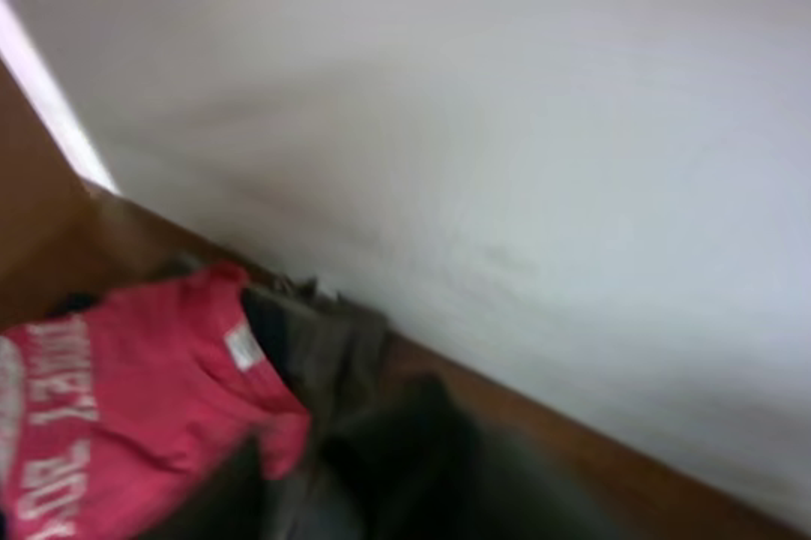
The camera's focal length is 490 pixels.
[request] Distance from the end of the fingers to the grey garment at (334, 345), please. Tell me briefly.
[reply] 36.4 centimeters.
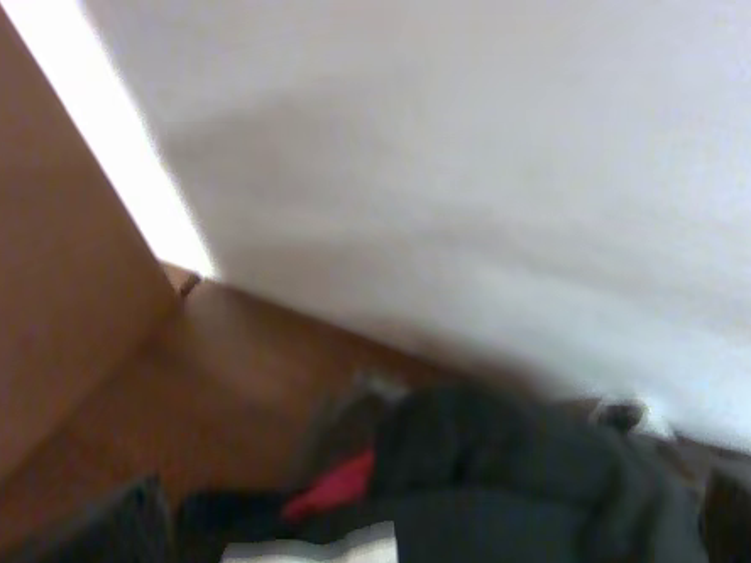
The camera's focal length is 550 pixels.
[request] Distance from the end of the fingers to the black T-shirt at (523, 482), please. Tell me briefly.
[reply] 14.5 centimeters.
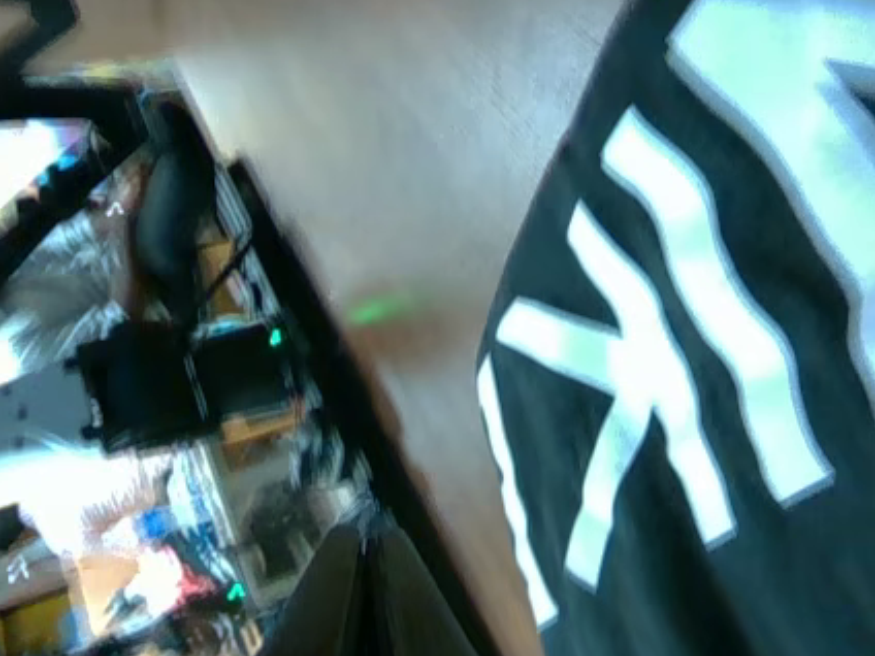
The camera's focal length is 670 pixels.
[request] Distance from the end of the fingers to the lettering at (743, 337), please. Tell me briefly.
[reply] 9.2 centimeters.
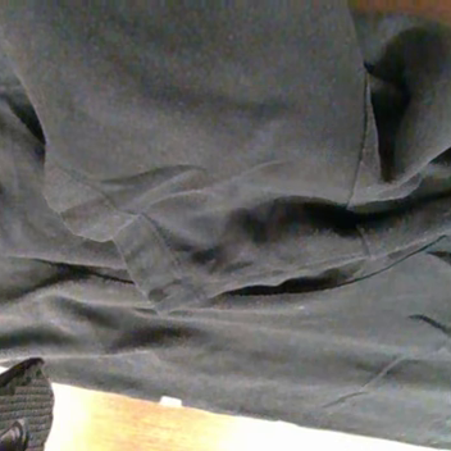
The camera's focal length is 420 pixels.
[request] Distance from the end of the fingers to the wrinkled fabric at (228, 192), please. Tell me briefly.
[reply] 9.0 centimeters.
